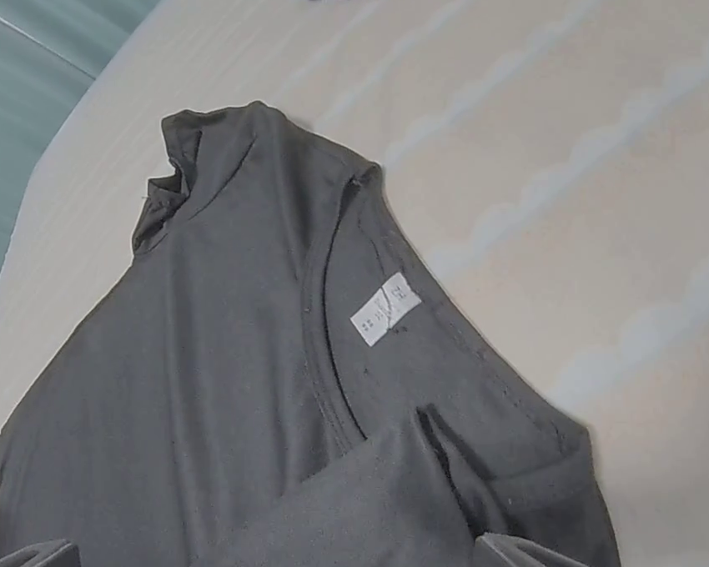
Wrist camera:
1. How far does point (2, 223) lie from the point of view of this shot?
Options: 1.77 m | 2.88 m | 4.68 m | 7.60 m
1.77 m
2. Does point (123, 215) lie farther from the camera than point (640, 179)?
Options: No | Yes
Yes
3. how far away is point (329, 43) from the camera in this shot
Options: 0.17 m | 0.09 m | 0.34 m
0.34 m
4. How much distance separates the camera from point (80, 66)?
Options: 0.36 m | 1.34 m | 0.70 m | 2.58 m
1.34 m
5. Camera distance of point (402, 125)?
Options: 0.25 m | 0.14 m
0.25 m
6. what is distance of point (387, 267) to the camera
Options: 0.55 m | 0.34 m | 0.22 m
0.22 m
7. Taking depth into account, what's the distance between point (640, 179) and point (402, 125)?
Options: 0.53 m | 0.13 m | 0.27 m
0.13 m
